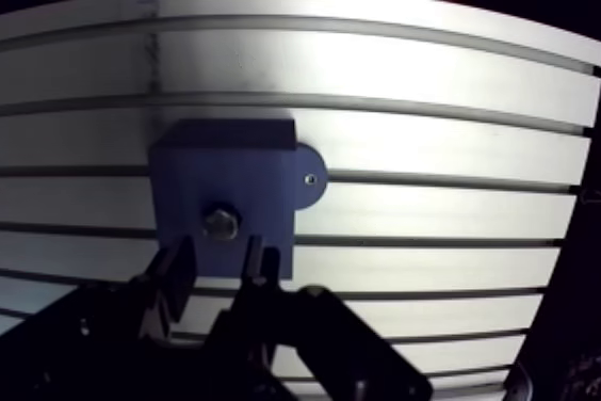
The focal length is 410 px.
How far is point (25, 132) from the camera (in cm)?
25.4
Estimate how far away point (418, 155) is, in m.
0.267
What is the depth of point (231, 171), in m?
0.197
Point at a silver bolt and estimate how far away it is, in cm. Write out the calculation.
Position in the image: (220, 220)
Endpoints: (203, 222), (238, 226)
Span in pixels = sqrt((238 - 203)^2 + (226 - 222)^2) = 35 px
Physical span: about 1.8 cm
Depth = focal length * physical span / span in pixels = 410 * 1.8 / 35 = 21.1 cm
